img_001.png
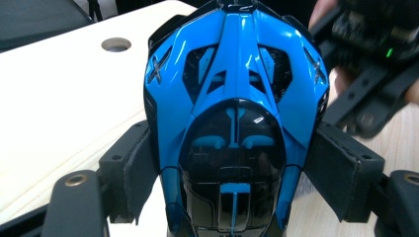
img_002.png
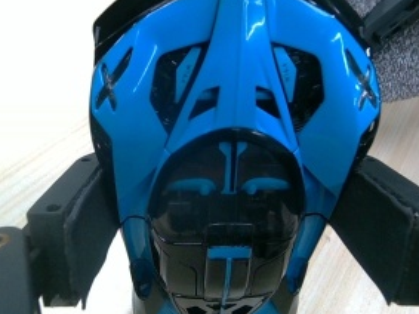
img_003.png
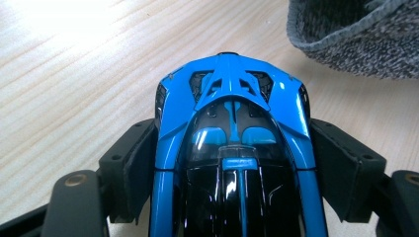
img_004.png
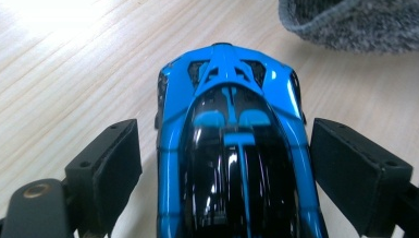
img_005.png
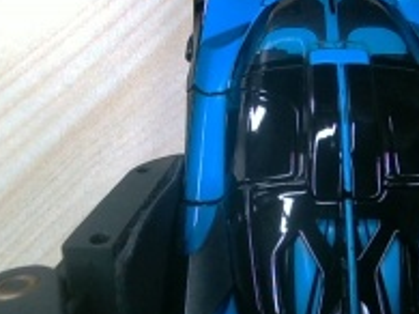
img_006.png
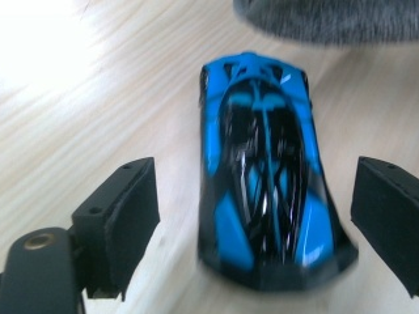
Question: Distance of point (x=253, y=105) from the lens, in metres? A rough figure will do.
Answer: 0.16 m.

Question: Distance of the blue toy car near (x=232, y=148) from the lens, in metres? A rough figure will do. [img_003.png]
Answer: 0.08 m.

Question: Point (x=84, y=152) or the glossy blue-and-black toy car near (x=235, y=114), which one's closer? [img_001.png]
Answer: The glossy blue-and-black toy car near (x=235, y=114).

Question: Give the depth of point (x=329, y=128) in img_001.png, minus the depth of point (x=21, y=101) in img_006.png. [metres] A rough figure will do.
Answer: -0.11 m.

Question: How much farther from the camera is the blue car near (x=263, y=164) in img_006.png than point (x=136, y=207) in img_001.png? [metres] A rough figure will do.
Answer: 0.07 m.

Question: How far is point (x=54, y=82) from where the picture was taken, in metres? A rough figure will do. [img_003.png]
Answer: 0.12 m.

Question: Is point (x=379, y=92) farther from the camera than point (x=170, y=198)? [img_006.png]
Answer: Yes.

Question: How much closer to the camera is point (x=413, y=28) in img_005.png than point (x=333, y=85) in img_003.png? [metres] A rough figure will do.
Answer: 0.06 m.

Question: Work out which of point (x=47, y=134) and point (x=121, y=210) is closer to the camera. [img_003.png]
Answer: Point (x=121, y=210).

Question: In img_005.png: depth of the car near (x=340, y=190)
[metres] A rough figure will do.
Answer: 0.07 m.

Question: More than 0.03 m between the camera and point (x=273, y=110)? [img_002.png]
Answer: Yes.

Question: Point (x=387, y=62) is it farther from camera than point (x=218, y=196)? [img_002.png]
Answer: Yes.

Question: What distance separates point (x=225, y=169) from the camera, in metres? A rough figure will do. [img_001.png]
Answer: 0.08 m.

